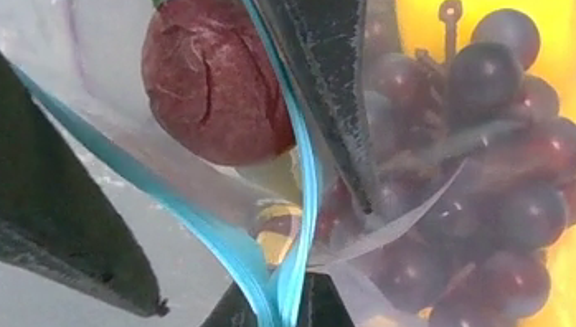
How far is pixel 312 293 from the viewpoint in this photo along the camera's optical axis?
12.3 centimetres

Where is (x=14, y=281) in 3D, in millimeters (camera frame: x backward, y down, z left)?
(-562, 92, 213)

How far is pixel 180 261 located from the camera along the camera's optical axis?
499mm

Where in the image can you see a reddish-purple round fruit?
(213, 78)

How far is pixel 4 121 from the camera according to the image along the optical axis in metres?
0.120

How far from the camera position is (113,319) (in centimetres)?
53.1

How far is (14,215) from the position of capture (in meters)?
0.111

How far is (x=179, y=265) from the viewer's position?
0.500 metres

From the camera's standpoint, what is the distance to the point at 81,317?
1.777 feet

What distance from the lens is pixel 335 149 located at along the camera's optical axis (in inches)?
5.22

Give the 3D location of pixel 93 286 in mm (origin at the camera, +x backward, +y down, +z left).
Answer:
(-134, 23, 36)
